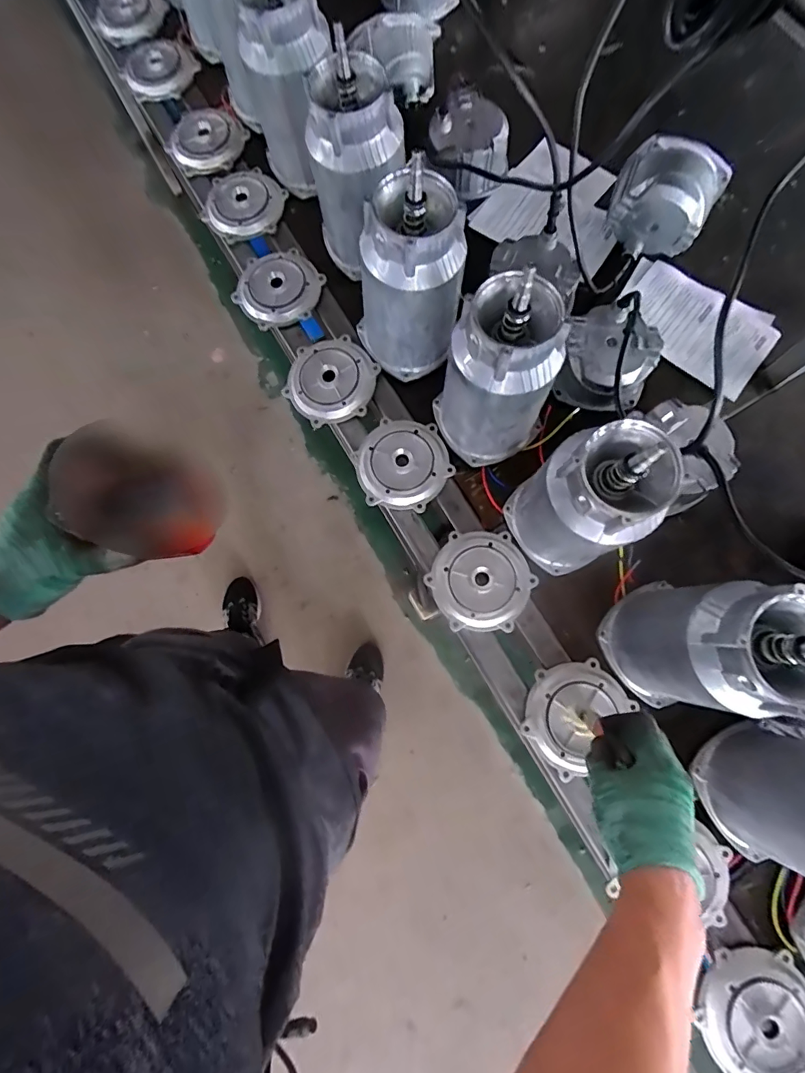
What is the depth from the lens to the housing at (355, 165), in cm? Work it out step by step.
Edges: (339, 24), (356, 280)
Physical span across the view ≈ 34.2 cm
Apparent span = √((356 - 339)² + (280 - 24)²) = 257 px
Focal length ≈ 460 px
Distance = focal length × physical span / apparent span = 460 × 34.2 / 257 = 61.2 cm
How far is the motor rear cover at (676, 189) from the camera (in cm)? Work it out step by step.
Edges: (698, 142), (632, 256)
Physical span across the view ≈ 18.6 cm
Apparent span = √((698 - 632)² + (256 - 142)²) = 132 px
Distance = focal length × physical span / apparent span = 460 × 18.6 / 132 = 64.8 cm
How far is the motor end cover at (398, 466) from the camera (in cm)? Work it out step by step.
Edges: (354, 466), (454, 466)
Physical span across the view ≈ 13.6 cm
Apparent span = 454 - 354 = 100 px
Distance = focal length × physical span / apparent span = 460 × 13.6 / 100 = 62.6 cm
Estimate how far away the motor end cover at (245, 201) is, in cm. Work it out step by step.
Edges: (203, 208), (284, 208)
Physical span across the view ≈ 13.1 cm
Apparent span = 284 - 203 = 81 px
Distance = focal length × physical span / apparent span = 460 × 13.1 / 81 = 74.4 cm
